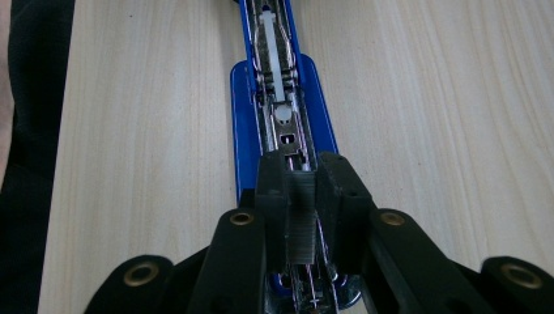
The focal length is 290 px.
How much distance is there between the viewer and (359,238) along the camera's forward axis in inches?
3.01

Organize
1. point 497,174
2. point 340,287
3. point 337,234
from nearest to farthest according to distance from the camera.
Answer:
point 337,234
point 340,287
point 497,174

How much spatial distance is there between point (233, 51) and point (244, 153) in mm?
69

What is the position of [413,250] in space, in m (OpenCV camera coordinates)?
(0.029, 0.020, 0.060)

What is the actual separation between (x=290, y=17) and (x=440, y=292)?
13.7 centimetres

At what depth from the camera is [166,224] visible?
0.149m

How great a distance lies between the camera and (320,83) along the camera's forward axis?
0.551 feet

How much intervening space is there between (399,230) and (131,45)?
181 millimetres

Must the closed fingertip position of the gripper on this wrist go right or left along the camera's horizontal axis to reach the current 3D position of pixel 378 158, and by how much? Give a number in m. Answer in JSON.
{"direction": "right", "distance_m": 0.048}

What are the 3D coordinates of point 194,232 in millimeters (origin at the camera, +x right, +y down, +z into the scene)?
(-43, 39, 148)

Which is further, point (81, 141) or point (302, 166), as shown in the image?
point (81, 141)

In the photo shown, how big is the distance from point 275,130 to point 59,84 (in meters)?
0.153

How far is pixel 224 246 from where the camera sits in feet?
0.201

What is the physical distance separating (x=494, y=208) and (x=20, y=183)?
26.9cm

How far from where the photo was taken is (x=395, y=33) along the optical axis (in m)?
0.177

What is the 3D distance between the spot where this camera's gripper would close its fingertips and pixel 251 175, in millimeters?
32

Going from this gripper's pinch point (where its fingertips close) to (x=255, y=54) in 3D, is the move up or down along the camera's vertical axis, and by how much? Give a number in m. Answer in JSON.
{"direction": "up", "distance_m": 0.056}

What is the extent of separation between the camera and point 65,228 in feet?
0.490

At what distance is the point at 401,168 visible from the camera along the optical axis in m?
0.156

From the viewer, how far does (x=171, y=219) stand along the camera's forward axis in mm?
150

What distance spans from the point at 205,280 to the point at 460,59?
0.193 meters

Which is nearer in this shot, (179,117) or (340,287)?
(340,287)

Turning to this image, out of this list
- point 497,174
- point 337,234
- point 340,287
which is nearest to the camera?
point 337,234

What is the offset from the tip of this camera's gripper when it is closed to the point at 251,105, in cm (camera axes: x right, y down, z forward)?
(-2.2, -3.3, 3.6)

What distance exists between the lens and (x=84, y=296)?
14.2 centimetres

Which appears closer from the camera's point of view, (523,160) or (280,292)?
(280,292)

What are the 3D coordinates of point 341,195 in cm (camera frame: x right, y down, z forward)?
(1.7, 1.0, 7.4)
